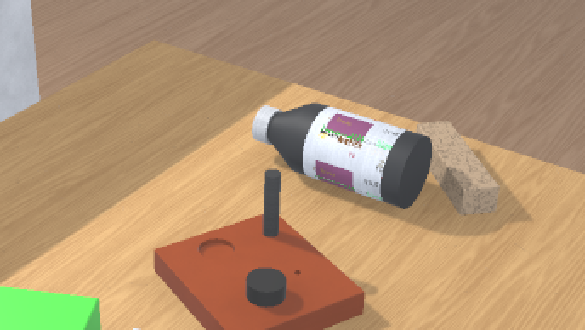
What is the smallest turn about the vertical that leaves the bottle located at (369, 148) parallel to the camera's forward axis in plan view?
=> 60 deg
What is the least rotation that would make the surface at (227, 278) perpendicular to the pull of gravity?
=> 0 deg
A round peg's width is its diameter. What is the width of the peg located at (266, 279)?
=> 26 millimetres
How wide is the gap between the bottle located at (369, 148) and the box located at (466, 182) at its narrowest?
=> 11 millimetres
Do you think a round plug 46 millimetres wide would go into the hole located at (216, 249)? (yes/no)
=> No
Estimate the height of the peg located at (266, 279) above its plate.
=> 12 millimetres
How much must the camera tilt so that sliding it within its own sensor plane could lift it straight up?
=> 31 deg
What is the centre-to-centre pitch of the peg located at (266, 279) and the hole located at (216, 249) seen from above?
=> 61 millimetres
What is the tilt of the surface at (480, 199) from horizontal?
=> 90 deg
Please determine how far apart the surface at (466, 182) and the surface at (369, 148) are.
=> 79 millimetres
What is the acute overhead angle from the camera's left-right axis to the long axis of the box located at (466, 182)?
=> 76 deg
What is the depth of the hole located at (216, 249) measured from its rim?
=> 4 millimetres
